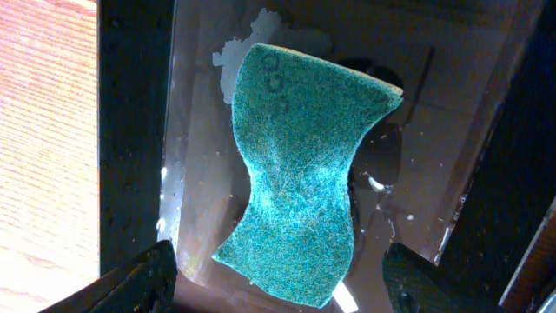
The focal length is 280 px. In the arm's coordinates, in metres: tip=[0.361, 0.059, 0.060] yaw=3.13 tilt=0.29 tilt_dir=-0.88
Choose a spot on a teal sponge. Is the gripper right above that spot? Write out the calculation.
Teal sponge: pixel (299, 165)
Going straight down, the gripper lands at: (293, 210)
Offset right in the picture: about 0.003 m
Offset up in the picture: about 0.023 m
Picture right, in the arm's axes = (cos(yaw), sin(yaw)) = (cos(3.13), sin(3.13)) = (-1.000, 0.012)
Picture up, in the arm's axes = (-sin(yaw), cos(yaw)) = (-0.012, -1.000)
Move = offset right * picture right + offset up * picture up = 0.003 * (-1.000, 0.012) + 0.023 * (-0.012, -1.000) = (-0.003, -0.023) m
Target = tip + move = (0.361, 0.059) + (-0.003, -0.023) = (0.358, 0.036) m
Distance to move = sqrt((-0.003)^2 + (-0.023)^2) = 0.023 m
Lined up (within 0.02 m)? 0.023 >= 0.02, so no
